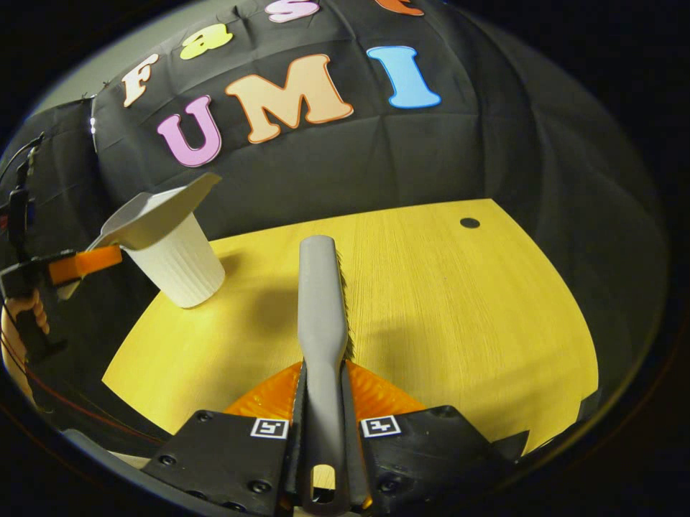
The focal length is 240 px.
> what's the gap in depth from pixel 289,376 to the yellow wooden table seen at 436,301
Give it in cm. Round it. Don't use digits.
thirty centimetres
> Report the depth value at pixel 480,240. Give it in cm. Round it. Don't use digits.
fifty-three centimetres
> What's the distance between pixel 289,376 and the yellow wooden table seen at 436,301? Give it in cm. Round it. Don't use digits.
thirty-six centimetres
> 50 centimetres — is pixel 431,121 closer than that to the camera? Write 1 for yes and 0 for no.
0
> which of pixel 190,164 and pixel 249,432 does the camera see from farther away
pixel 190,164
